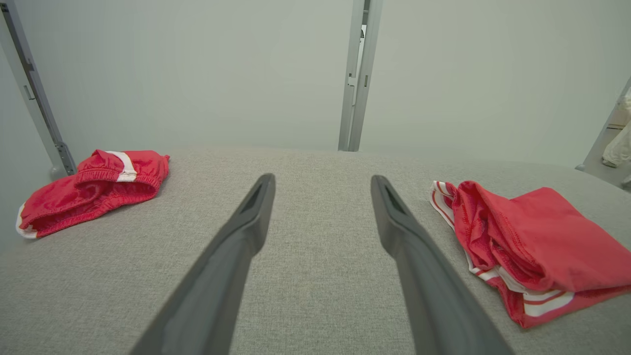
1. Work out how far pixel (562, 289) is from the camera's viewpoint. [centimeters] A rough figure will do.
The camera is 20 centimeters from pixel (562, 289).
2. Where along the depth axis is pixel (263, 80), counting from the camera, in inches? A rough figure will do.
Close to 30 inches.
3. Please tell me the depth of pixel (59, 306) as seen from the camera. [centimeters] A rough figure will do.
Close to 21 centimeters.
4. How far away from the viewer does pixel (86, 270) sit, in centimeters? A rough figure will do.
That's 24 centimeters.
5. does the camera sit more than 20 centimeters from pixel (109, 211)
Yep
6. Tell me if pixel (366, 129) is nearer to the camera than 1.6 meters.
Yep
